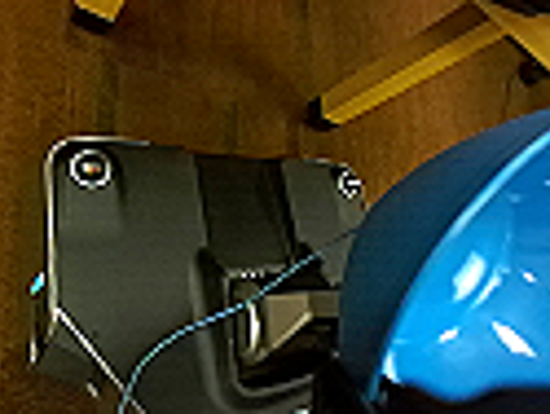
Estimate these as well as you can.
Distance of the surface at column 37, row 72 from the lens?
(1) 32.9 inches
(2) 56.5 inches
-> (1) 32.9 inches
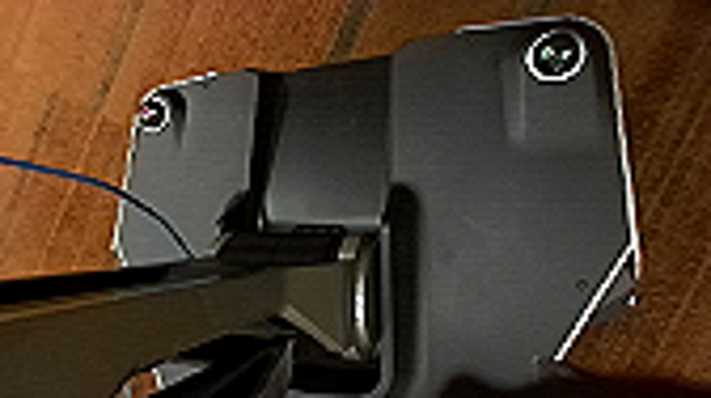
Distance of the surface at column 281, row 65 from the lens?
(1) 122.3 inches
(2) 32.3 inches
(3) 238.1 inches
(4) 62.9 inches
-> (2) 32.3 inches
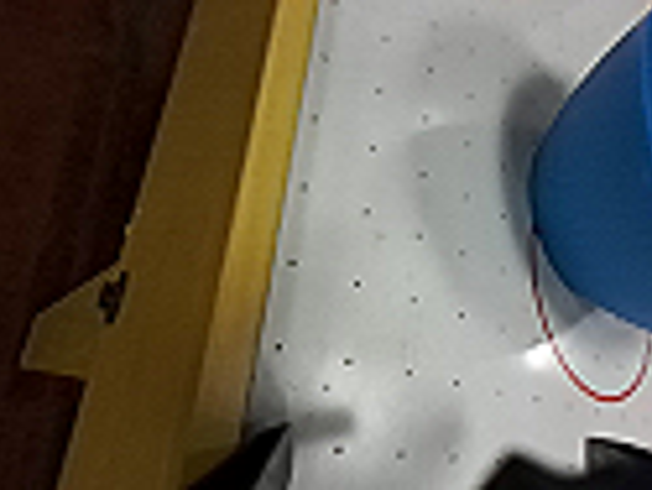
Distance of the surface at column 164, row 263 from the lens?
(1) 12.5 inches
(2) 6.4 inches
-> (2) 6.4 inches
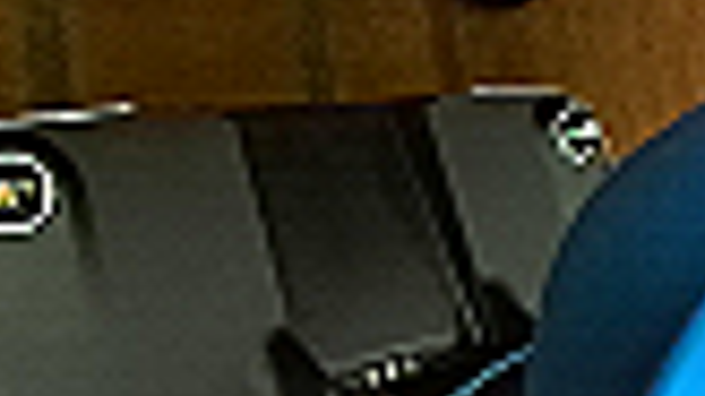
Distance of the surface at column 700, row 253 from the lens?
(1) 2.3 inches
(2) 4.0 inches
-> (2) 4.0 inches
